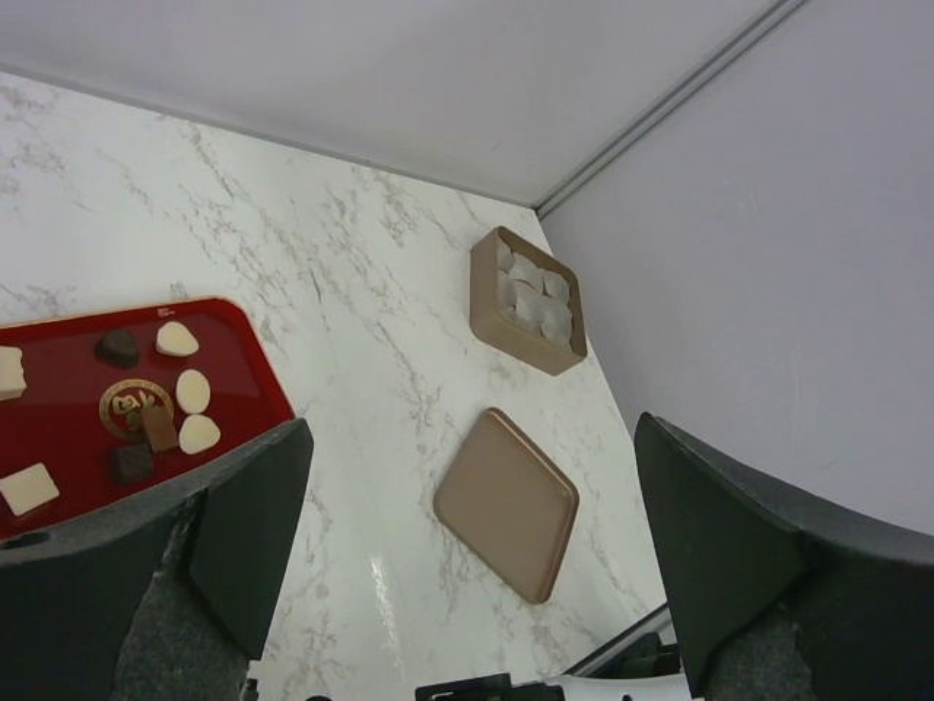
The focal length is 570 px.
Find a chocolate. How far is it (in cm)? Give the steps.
Position in the image: (114, 349)
Edge pixels: (117, 329), (117, 365)
Apparent size = 365 − 329 = 36 px
True size ≈ 3.1 cm
Distance = focal length × true size ÷ apparent size = 570 × 3.1 ÷ 36 = 49.1 cm
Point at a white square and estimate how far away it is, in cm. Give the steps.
Position in the image: (31, 488)
Edge pixels: (20, 471), (36, 506)
Apparent size = √((36 − 20)² + (506 − 471)²) = 38 px
True size ≈ 2.6 cm
Distance = focal length × true size ÷ apparent size = 570 × 2.6 ÷ 38 = 39.0 cm
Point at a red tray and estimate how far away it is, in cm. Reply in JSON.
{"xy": [76, 412], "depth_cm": 44.3}
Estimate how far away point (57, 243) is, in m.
0.493
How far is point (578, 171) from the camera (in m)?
1.055
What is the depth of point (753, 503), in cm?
8.5
